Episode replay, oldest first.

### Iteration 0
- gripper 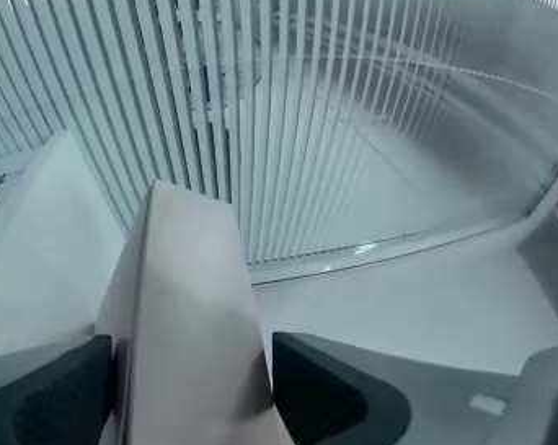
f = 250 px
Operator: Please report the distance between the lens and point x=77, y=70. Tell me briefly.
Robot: 7.8 inches, roughly.
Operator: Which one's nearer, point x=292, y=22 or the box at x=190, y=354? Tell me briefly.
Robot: Closer: the box at x=190, y=354
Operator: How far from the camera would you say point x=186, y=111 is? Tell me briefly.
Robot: Around 11.7 inches.

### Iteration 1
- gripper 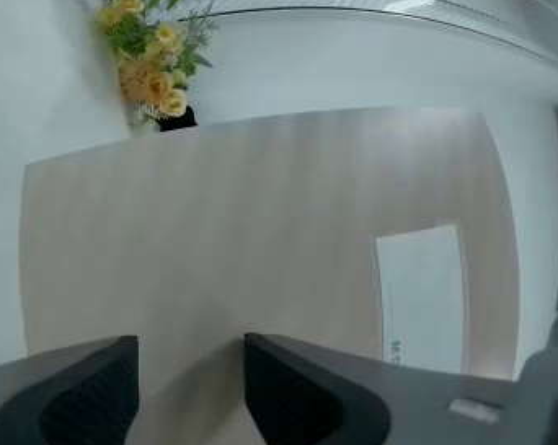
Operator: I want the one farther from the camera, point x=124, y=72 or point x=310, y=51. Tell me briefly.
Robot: My answer is point x=310, y=51.
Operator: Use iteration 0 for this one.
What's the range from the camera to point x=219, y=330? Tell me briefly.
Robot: Close to 3.2 inches.
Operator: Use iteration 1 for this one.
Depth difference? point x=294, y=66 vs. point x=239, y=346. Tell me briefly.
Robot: 16.7 inches farther.
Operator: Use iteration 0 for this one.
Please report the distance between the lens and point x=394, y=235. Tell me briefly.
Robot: That's 30.3 inches.
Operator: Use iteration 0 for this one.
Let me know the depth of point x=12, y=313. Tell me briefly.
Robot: Somewhere near 4.2 inches.
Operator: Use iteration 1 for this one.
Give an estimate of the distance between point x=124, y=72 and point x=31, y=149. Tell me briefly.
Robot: ~8.7 inches
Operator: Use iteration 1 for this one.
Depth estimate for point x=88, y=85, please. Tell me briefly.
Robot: I'd estimate 7.3 inches.
